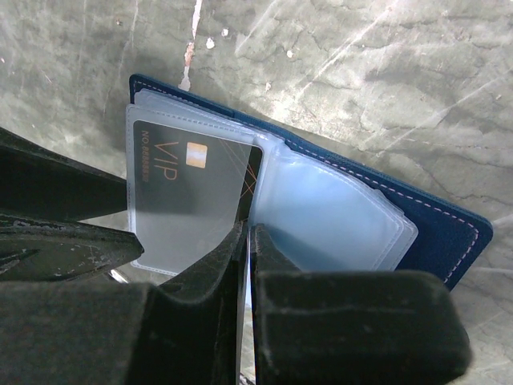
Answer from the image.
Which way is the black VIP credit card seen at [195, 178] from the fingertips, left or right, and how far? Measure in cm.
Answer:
left by 2.7cm
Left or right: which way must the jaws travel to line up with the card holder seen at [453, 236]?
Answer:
right
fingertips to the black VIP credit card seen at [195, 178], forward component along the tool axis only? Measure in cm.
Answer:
1.2cm
